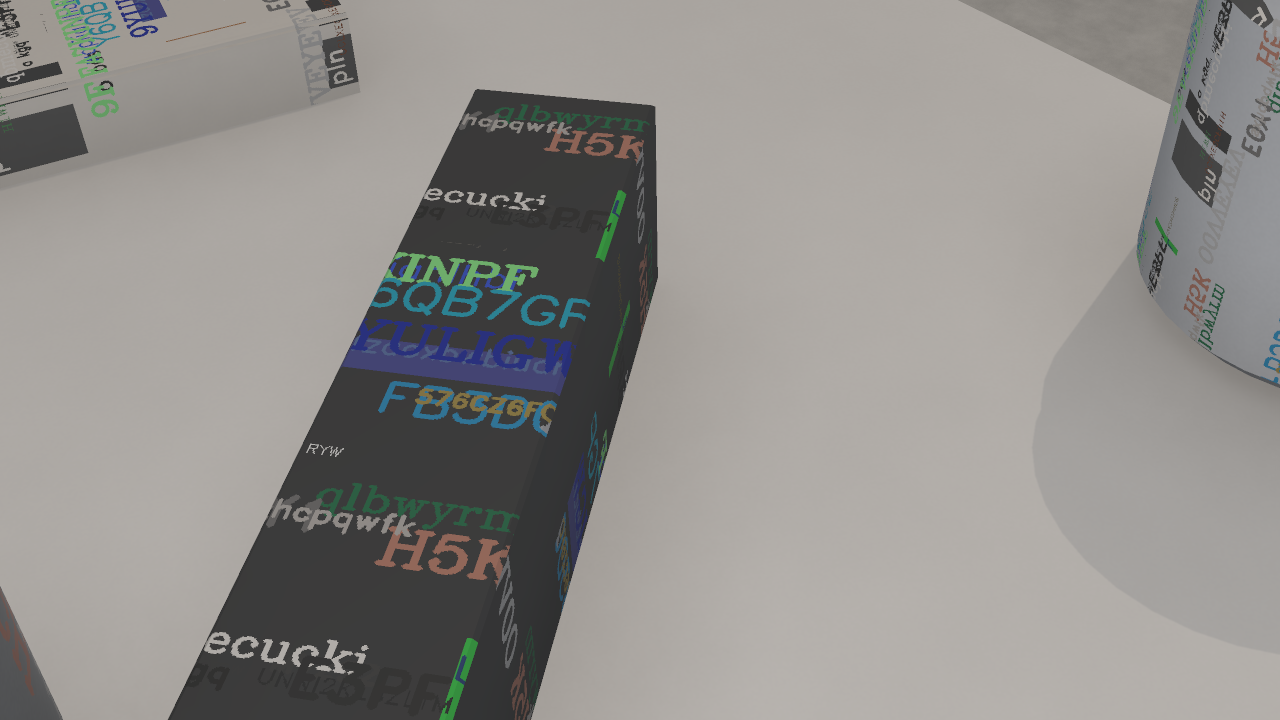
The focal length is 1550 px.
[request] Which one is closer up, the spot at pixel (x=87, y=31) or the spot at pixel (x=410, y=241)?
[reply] spot at pixel (x=410, y=241)
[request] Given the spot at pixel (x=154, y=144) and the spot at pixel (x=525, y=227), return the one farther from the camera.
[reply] spot at pixel (x=154, y=144)
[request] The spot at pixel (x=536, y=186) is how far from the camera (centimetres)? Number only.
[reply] 29.4
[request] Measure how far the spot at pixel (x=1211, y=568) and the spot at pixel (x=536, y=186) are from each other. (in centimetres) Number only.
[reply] 14.4
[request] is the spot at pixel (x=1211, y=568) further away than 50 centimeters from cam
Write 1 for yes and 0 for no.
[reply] 0
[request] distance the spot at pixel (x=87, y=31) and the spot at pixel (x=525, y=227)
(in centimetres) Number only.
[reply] 16.4
